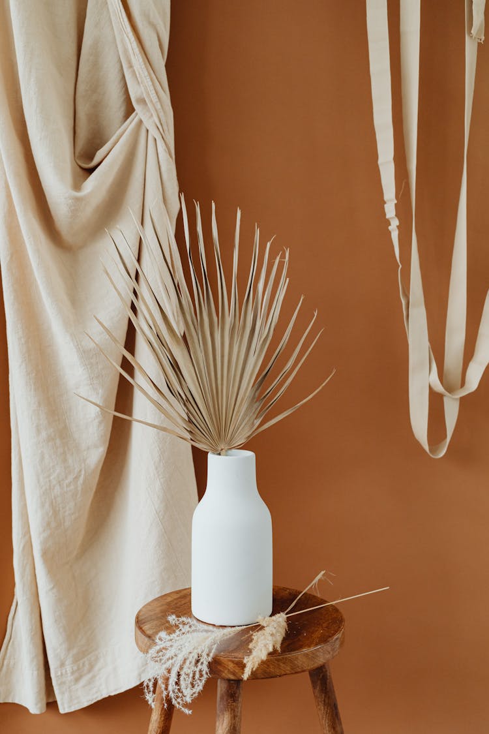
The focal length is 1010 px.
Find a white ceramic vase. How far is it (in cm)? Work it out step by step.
Location: (231, 545)
Endpoints: (230, 624), (233, 449)
Apparent size = √((233 - 230)² + (624 - 449)²) = 175 px
True size ≈ 24.0 cm
Distance = focal length · true size / apparent size = 1010 · 24.0 / 175 = 138.5 cm
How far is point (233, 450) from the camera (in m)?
1.45
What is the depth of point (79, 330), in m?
1.65
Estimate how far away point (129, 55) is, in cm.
162.5
